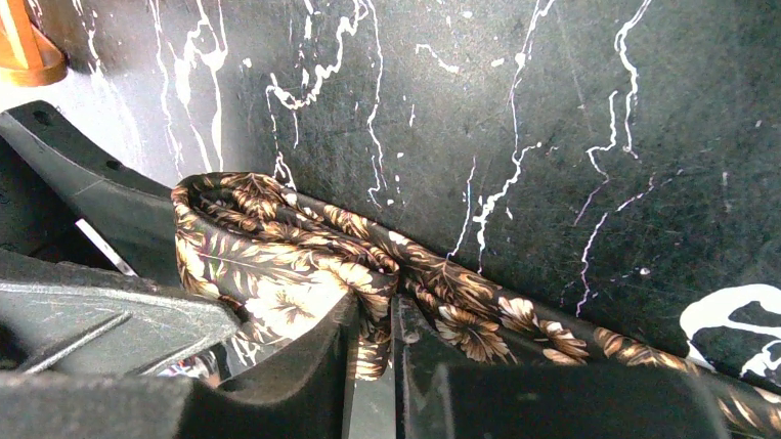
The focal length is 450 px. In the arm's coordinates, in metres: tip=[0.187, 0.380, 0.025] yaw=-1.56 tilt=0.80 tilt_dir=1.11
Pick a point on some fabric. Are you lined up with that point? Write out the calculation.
Fabric: pixel (273, 248)
Spot straight below the gripper: (395, 288)
Offset right in the image ≈ -0.027 m
Offset up in the image ≈ 0.018 m
Image right, in the arm's axes = (cos(yaw), sin(yaw)) = (cos(-1.56), sin(-1.56)) = (0.011, -1.000)
Image up, in the arm's axes = (-sin(yaw), cos(yaw)) = (1.000, 0.011)
Move = offset right · image right + offset up · image up = -0.027 · (0.011, -1.000) + 0.018 · (1.000, 0.011) = (0.018, 0.027) m
New position = tip + move = (0.187, 0.380) + (0.018, 0.027) = (0.205, 0.407) m
Distance to move = √(0.018² + 0.027²) = 0.032 m
Lined up (within 0.02 m)? 0.032 ≥ 0.02, so no
